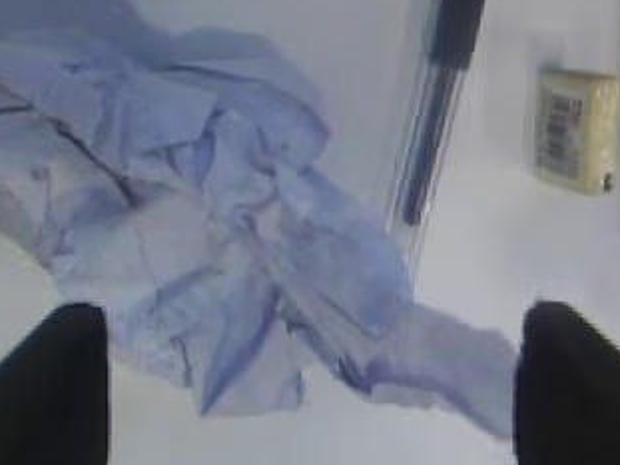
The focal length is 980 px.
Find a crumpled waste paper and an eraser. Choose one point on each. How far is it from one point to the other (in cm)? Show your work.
Crumpled waste paper: pixel (160, 186), depth ~ 18.8 cm
Eraser: pixel (575, 128), depth ~ 26.7 cm
Offset across the image ~ 10.2 cm
Depth offset = 26.7 - 18.8 = 7.9 cm
Total distance = sqrt(offset across the image**2 + depth offset**2) = sqrt(10.2**2 + 7.9**2) = 12.9 cm
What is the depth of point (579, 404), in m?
0.097
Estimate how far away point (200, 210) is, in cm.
19.1
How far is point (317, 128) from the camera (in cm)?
19.9
